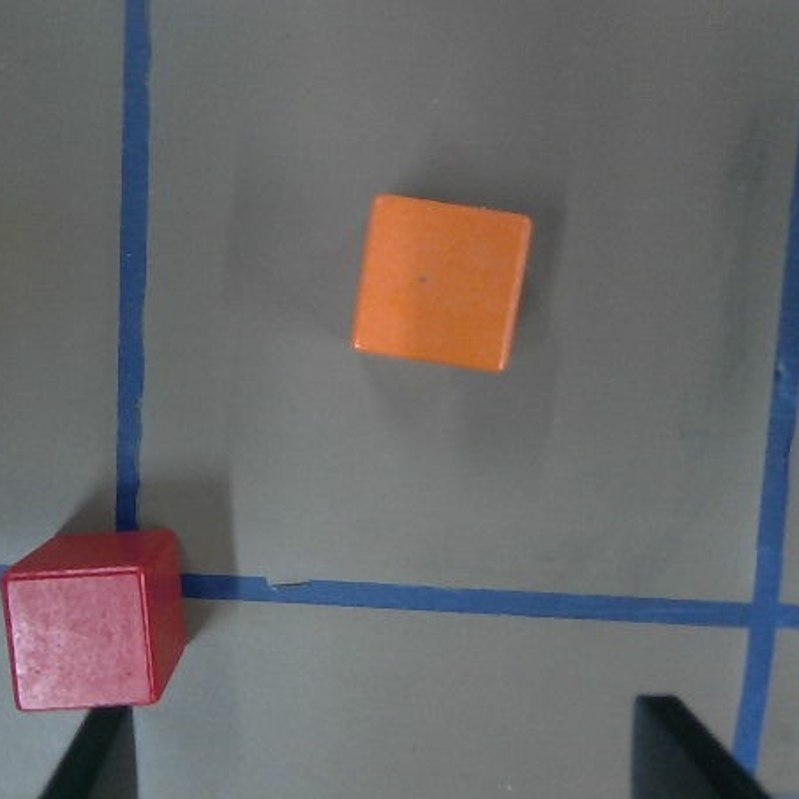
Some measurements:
Question: I'm curious how wide the orange block is.
Answer: 4.8 cm

Question: Estimate how far from the lens the orange block is.
Answer: 24.9 cm

